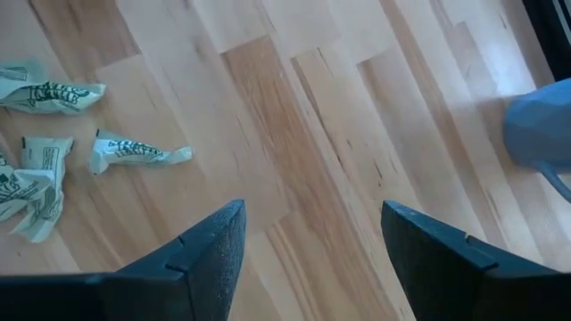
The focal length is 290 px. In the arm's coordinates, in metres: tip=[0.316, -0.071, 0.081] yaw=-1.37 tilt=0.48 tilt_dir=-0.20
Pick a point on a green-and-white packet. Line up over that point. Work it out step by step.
Green-and-white packet: at (118, 150)
Where the gripper would land: (276, 199)
Gap right in the image: about -0.094 m
Gap up in the image: about 0.028 m
Image right, in the arm's axes = (cos(yaw), sin(yaw)) = (cos(-1.37), sin(-1.37)) = (0.199, -0.980)
Image up, in the arm's axes = (-sin(yaw), cos(yaw)) = (0.980, 0.199)
Move = gap right * image right + gap up * image up = -0.094 * (0.199, -0.980) + 0.028 * (0.980, 0.199) = (0.009, 0.098) m
New position = tip + move = (0.316, -0.071) + (0.009, 0.098) = (0.325, 0.027) m
Length of the move = sqrt(0.009^2 + 0.098^2) = 0.098 m
Lined up before the move (within 0.02 m)? 0.098 >= 0.02, so no
